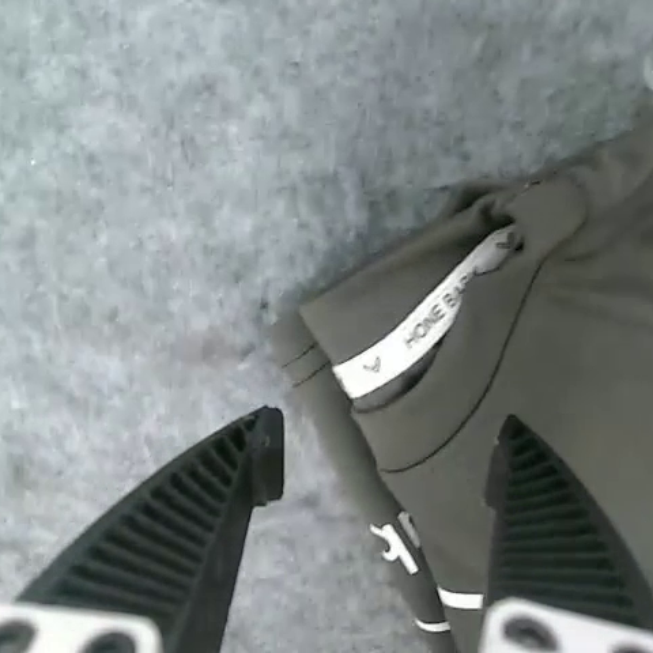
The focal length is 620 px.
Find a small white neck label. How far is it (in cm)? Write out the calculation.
Location: (423, 320)
Edge pixels: (345, 389), (516, 245)
Apparent size = sqrt((516 - 345)^2 + (389 - 245)^2) = 224 px
Physical size: about 5.5 cm
Depth = focal length * physical size / apparent size = 620 * 5.5 / 224 = 15.2 cm
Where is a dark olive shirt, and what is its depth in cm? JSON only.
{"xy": [615, 340], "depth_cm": 15.0}
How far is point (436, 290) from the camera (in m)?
0.152
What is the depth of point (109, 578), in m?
0.083
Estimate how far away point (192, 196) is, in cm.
16.6
